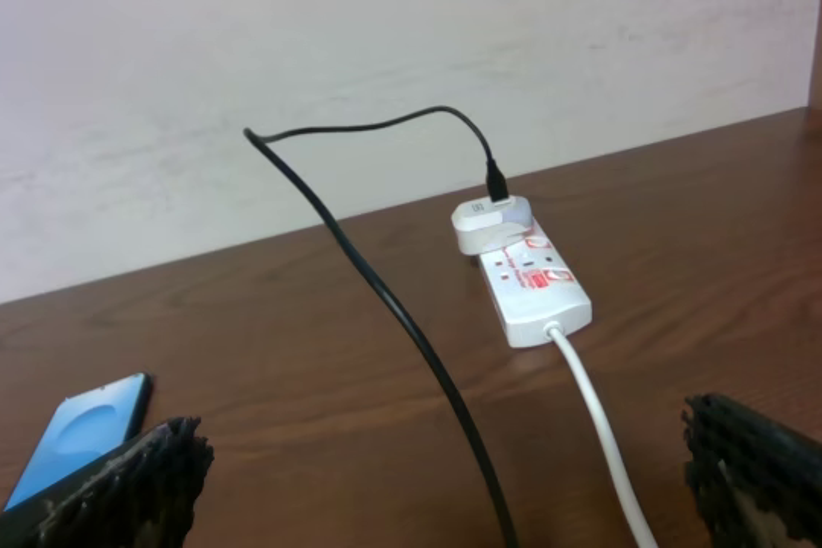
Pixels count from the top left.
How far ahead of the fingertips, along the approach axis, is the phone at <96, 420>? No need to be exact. approximately 22 cm
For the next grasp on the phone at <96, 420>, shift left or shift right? left
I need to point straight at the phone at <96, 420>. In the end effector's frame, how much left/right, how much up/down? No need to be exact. 25 cm left, then 19 cm down
